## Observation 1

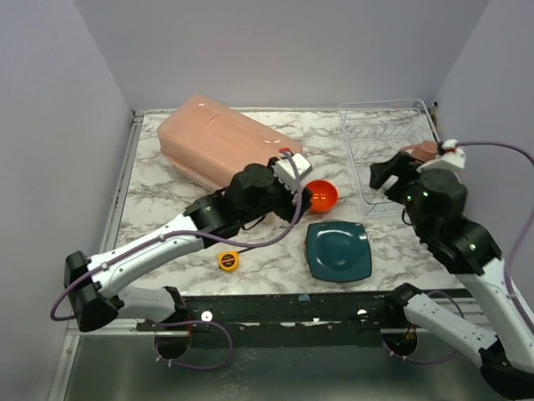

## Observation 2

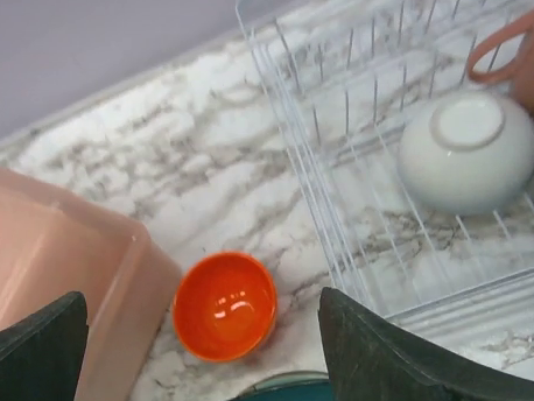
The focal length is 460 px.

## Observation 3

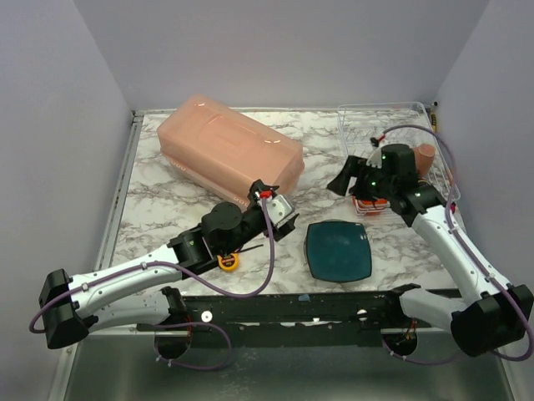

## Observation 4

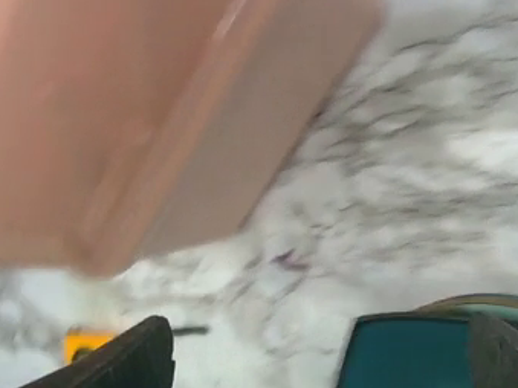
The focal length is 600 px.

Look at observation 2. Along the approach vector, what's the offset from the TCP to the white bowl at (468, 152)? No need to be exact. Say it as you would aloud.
Twenty-two centimetres
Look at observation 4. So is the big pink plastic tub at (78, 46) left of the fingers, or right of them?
Left
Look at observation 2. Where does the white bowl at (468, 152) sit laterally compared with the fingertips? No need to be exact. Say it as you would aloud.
Right twenty-one centimetres
